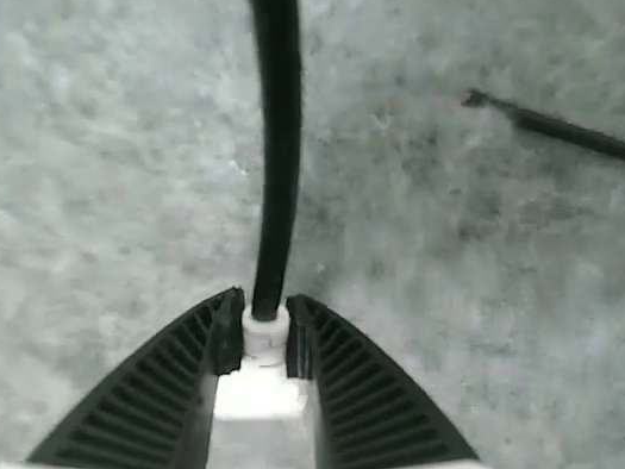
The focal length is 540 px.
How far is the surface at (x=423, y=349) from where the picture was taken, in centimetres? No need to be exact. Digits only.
14
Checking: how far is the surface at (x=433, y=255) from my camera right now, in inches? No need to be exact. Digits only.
5
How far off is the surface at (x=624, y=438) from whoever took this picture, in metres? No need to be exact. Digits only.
0.14
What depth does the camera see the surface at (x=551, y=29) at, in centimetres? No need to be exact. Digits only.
12
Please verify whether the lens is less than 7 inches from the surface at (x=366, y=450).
yes
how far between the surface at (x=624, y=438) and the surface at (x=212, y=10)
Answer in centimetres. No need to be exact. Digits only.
15
